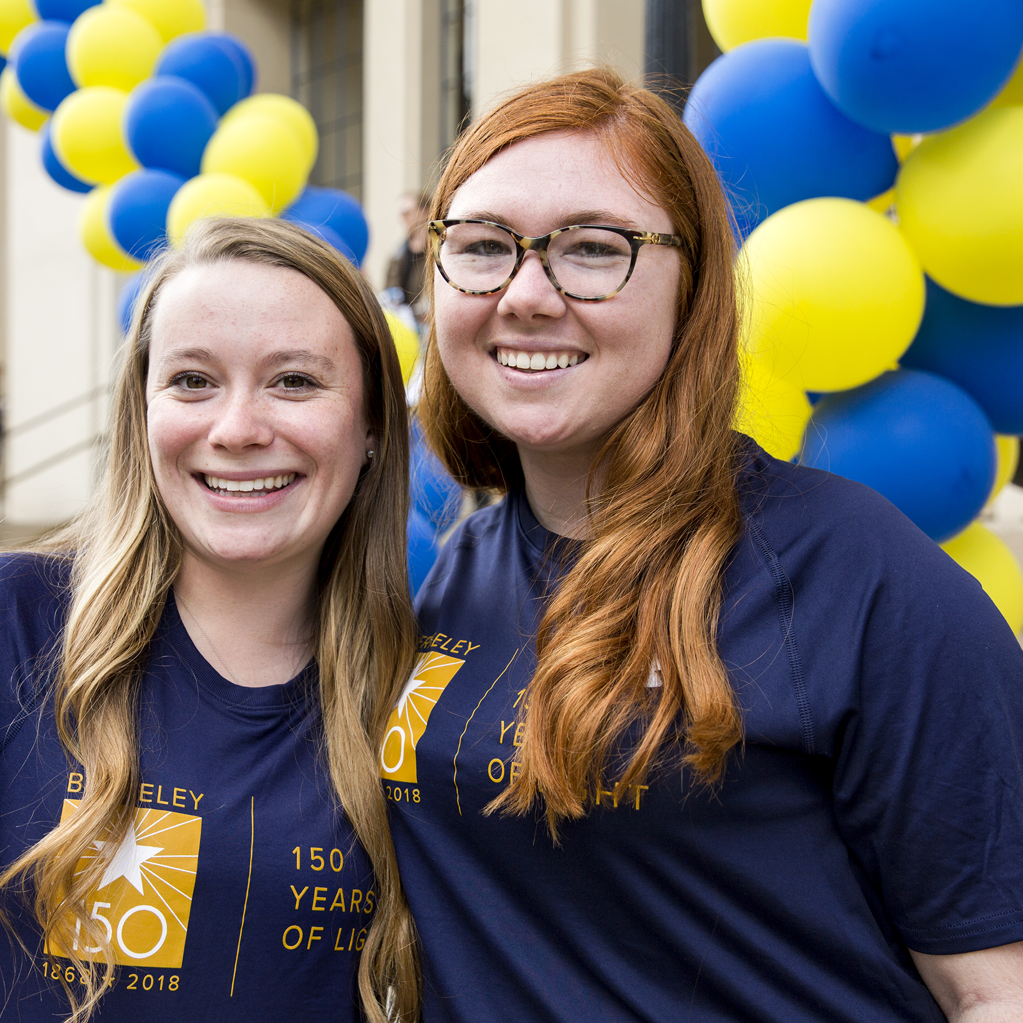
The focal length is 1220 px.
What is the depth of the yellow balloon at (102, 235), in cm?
460.9
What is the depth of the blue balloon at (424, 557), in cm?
288.7
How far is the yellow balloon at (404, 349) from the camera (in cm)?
360.4
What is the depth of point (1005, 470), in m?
2.643
